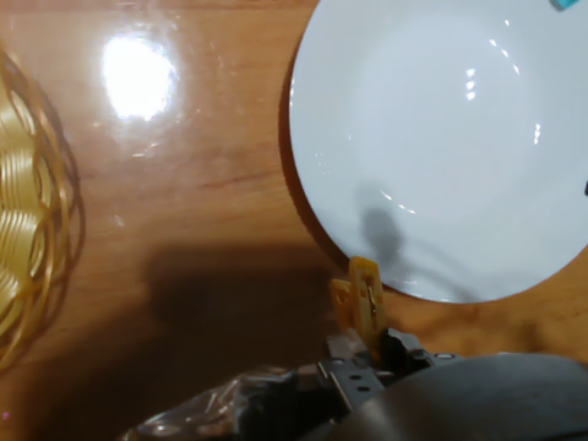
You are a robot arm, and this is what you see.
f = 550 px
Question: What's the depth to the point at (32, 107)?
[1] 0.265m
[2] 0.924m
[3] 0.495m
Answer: [1]

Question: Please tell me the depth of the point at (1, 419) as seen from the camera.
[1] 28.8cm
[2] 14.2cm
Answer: [1]

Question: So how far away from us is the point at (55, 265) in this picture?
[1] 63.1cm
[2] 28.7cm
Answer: [2]

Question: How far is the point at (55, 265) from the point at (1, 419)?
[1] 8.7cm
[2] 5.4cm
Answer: [1]

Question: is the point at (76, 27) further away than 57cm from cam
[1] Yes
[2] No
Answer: [2]

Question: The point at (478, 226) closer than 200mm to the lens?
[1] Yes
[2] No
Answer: [2]

